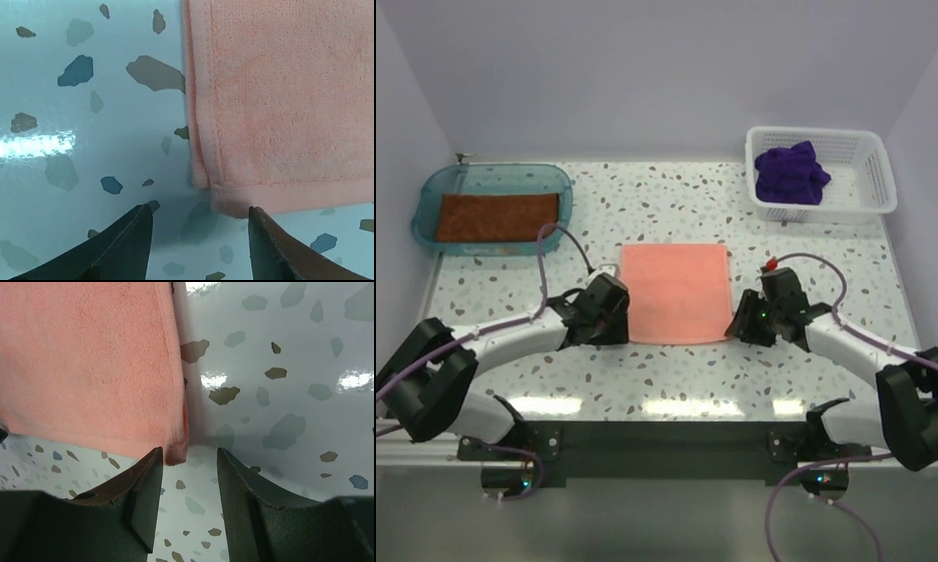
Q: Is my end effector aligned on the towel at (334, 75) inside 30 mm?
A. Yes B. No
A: B. No
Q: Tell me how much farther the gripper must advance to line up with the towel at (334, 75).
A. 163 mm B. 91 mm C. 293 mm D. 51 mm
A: D. 51 mm
